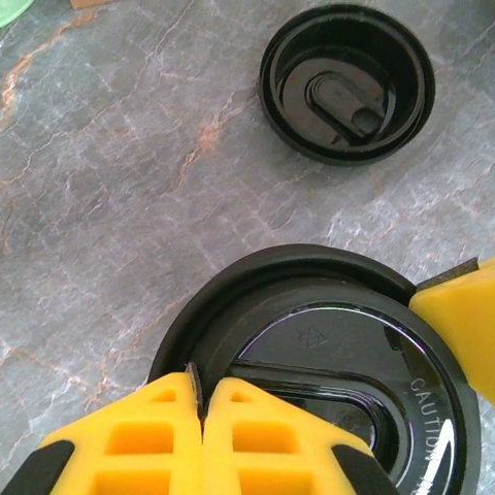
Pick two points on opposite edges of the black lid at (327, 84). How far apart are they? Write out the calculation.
Actual size ≈ 8.3 cm
Edges: (260, 84), (434, 84)
Apparent size = 434 - 260 = 174 px
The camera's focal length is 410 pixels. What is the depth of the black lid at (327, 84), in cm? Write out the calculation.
Depth = focal length · actual size / apparent size = 410 · 8.3 / 174 = 19.6 cm
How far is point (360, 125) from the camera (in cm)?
20.2
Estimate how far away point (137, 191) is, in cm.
20.4
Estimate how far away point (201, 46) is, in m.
0.210
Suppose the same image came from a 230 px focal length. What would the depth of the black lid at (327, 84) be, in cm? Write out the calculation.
Depth = focal length · actual size / apparent size = 230 · 8.3 / 174 = 11.0 cm
